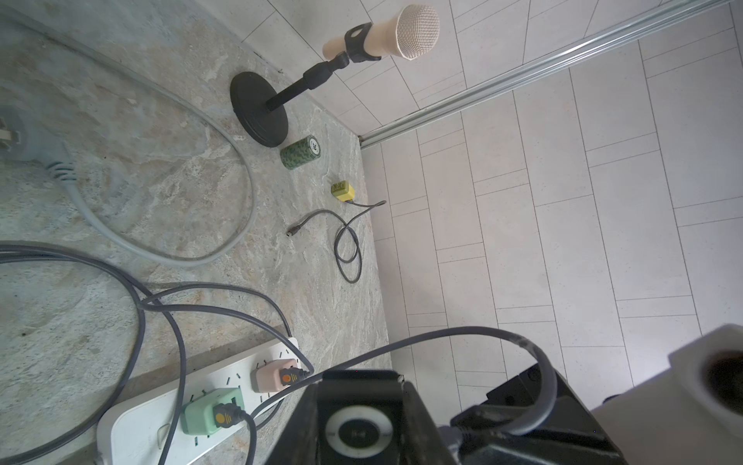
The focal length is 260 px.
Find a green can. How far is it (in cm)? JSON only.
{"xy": [303, 150], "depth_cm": 45.7}
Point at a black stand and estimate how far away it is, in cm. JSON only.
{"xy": [256, 100], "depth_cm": 42.4}
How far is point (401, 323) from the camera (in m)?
0.82
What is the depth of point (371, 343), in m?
0.67
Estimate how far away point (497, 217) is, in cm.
70.1
